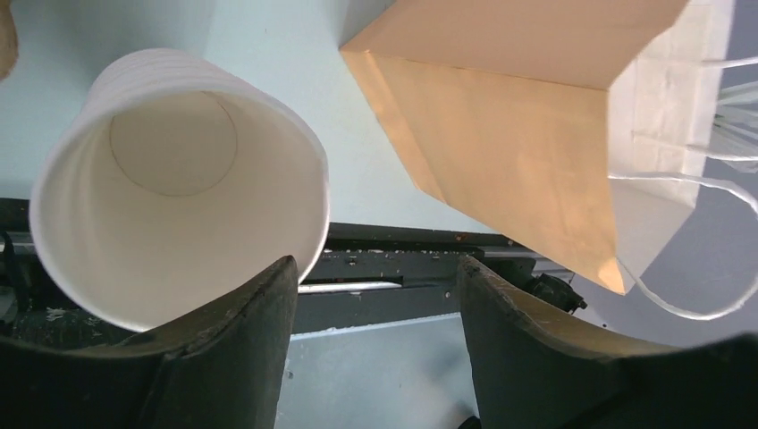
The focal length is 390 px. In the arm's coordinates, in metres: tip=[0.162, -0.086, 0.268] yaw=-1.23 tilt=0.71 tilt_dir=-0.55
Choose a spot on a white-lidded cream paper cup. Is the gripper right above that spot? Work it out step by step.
White-lidded cream paper cup: pixel (174, 243)
Going straight down, the gripper lands at: (217, 129)
Offset right in the picture: about -0.063 m
Offset up in the picture: about -0.010 m
Picture right, in the arm's axes = (cos(yaw), sin(yaw)) = (cos(-1.23), sin(-1.23)) = (0.334, -0.942)
Picture up, in the arm's axes = (-sin(yaw), cos(yaw)) = (0.942, 0.334)
Move = offset right * picture right + offset up * picture up = -0.063 * (0.334, -0.942) + (-0.010) * (0.942, 0.334) = (-0.030, 0.056) m
New position = tip + move = (0.162, -0.086) + (-0.030, 0.056) = (0.132, -0.030) m
Distance to move = sqrt((-0.030)^2 + 0.056^2) = 0.064 m
Lined up (within 0.02 m)? 0.064 >= 0.02, so no
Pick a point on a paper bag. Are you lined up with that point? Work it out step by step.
Paper bag: pixel (503, 97)
Going straight down, the gripper lands at: (217, 129)
Offset right in the picture: about 0.133 m
Offset up in the picture: about 0.042 m
Picture right, in the arm's axes = (cos(yaw), sin(yaw)) = (cos(-1.23), sin(-1.23)) = (0.334, -0.942)
Picture up, in the arm's axes = (-sin(yaw), cos(yaw)) = (0.942, 0.334)
Move = offset right * picture right + offset up * picture up = 0.133 * (0.334, -0.942) + 0.042 * (0.942, 0.334) = (0.084, -0.111) m
New position = tip + move = (0.162, -0.086) + (0.084, -0.111) = (0.246, -0.197) m
Distance to move = sqrt(0.084^2 + (-0.111)^2) = 0.139 m
Lined up (within 0.02 m)? 0.139 >= 0.02, so no
